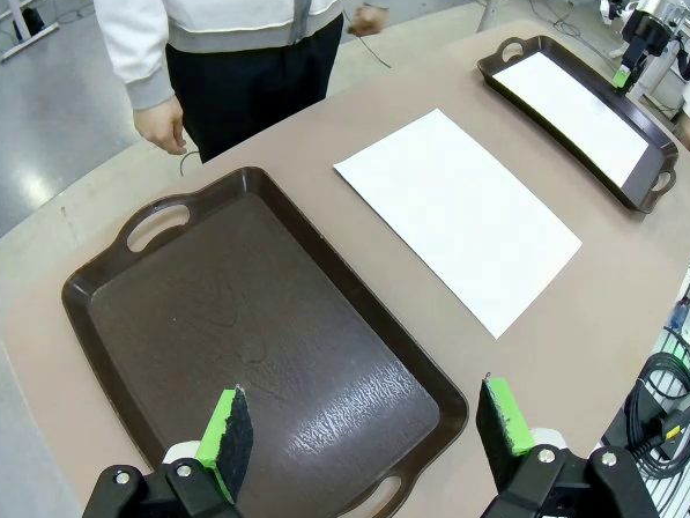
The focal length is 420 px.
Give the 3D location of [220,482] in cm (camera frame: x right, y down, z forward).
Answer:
(-3.3, 5.9, 9.6)

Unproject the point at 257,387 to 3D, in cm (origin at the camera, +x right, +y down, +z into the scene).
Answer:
(-8.8, 12.9, 39.8)

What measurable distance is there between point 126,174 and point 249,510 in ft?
5.36

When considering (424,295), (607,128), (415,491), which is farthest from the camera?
(607,128)

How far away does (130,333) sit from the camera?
0.41 meters

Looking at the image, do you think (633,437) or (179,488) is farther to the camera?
(633,437)

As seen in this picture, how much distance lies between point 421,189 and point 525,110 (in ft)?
0.86

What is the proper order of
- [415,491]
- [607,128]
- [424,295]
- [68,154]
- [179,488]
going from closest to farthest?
[179,488] < [415,491] < [424,295] < [607,128] < [68,154]

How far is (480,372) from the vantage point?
0.43 m

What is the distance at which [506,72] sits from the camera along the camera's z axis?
676 millimetres

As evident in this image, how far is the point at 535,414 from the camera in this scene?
41.4 centimetres

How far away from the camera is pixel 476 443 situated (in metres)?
0.40

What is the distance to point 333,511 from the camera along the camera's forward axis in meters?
0.35

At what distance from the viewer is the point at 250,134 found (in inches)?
31.26

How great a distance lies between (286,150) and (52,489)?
1.42m

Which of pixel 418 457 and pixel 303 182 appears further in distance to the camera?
pixel 303 182

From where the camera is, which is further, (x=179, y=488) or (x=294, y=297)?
(x=294, y=297)

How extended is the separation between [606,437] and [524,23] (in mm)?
881

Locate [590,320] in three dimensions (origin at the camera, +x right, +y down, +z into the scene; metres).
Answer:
(0.319, 0.080, 0.474)

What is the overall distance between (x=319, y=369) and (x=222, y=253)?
17.0 centimetres

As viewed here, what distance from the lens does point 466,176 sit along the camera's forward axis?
1.817 feet

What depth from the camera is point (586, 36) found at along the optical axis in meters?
2.65

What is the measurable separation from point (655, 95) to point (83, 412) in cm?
339.4
